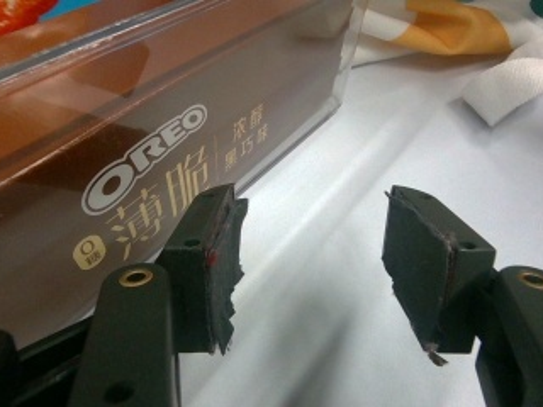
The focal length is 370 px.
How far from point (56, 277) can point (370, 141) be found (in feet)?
0.45

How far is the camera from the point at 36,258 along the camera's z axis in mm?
84

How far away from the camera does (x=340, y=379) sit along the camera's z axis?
0.353 ft

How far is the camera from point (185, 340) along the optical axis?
7.2 centimetres

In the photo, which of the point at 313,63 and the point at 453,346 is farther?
the point at 313,63

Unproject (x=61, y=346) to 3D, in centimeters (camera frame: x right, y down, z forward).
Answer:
(-3.5, 2.4, 6.2)

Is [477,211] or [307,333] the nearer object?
[307,333]

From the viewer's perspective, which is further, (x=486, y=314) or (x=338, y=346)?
(x=338, y=346)

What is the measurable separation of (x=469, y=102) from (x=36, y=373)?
20.2cm

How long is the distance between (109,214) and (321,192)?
0.08 m

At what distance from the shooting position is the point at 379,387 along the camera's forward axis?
0.11 meters

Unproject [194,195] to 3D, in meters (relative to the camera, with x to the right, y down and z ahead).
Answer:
(-0.024, -0.002, 0.117)

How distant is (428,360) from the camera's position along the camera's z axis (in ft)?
0.37

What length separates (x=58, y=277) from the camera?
0.09 metres

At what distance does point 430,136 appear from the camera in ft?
0.59

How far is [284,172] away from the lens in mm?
158

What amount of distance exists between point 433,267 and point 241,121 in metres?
0.08
